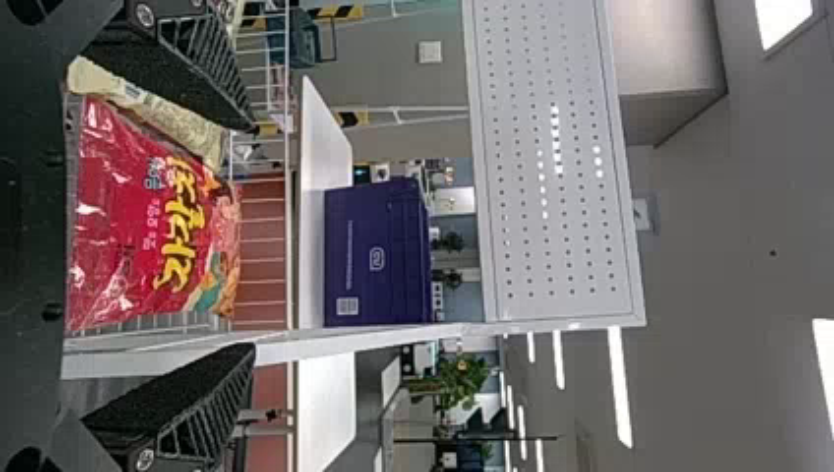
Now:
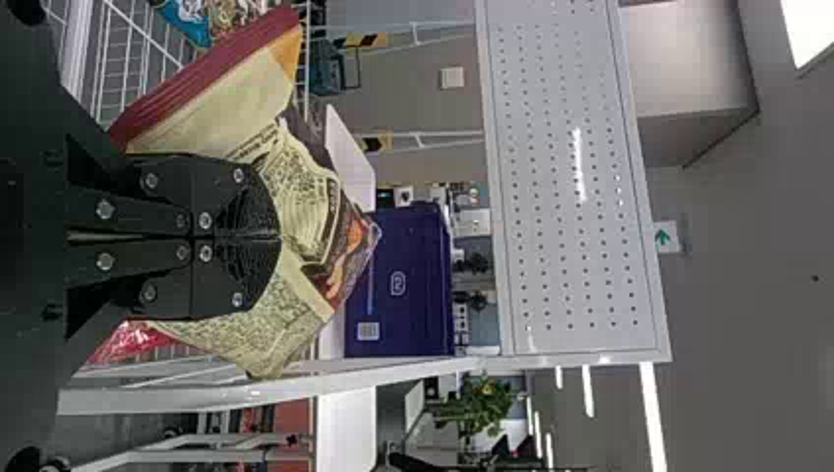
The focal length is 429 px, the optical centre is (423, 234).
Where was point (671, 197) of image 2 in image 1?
[642, 176]
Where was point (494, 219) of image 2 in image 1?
[479, 189]
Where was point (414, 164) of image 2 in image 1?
[391, 140]
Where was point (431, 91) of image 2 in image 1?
[409, 65]
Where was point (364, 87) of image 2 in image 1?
[340, 60]
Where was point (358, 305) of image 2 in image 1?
[338, 281]
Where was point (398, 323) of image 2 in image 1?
[377, 298]
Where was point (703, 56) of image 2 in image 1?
[677, 36]
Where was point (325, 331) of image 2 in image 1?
[304, 306]
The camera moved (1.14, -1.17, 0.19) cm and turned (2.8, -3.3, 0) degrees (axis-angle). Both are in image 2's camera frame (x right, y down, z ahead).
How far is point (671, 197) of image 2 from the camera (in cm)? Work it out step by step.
Same point in image 1: (642, 176)
Lens distortion: small
With the camera's turn undone = (642, 176) rotated by (-2.8, 3.3, 0) degrees = (673, 196)
Parallax in x = 673 - 671 = 2 px, too small to triangulate
Estimated depth ≈ 304.0 cm
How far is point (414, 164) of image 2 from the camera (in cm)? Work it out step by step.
Same point in image 1: (391, 140)
Lens distortion: small
With the camera's turn undone = (391, 140) rotated by (-2.8, 3.3, 0) degrees = (416, 162)
Parallax in x = 416 - 414 = 2 px, too small to triangulate
Estimated depth ≈ 264.0 cm
